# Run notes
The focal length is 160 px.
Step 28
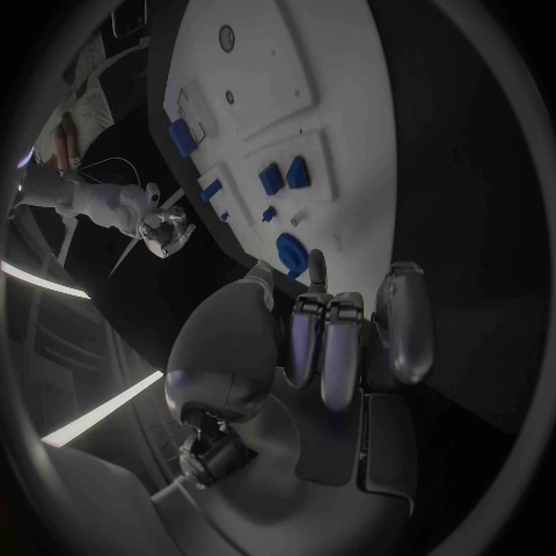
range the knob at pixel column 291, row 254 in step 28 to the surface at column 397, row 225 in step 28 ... 5.8in
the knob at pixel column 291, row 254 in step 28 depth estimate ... 9.1in
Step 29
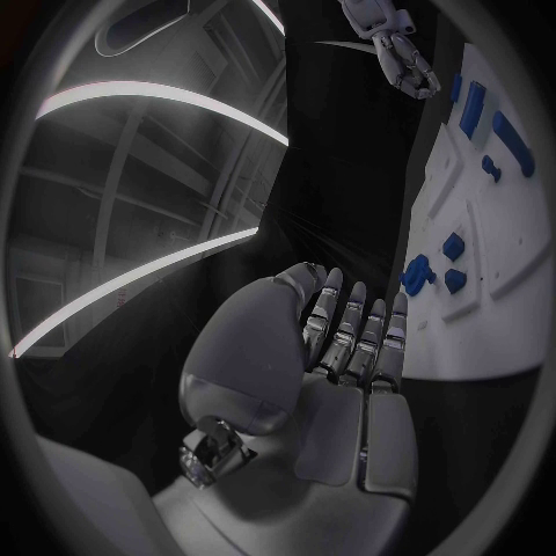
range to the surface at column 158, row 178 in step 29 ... 66.4in
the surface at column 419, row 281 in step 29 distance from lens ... 6.5in
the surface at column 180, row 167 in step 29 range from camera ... 73.8in
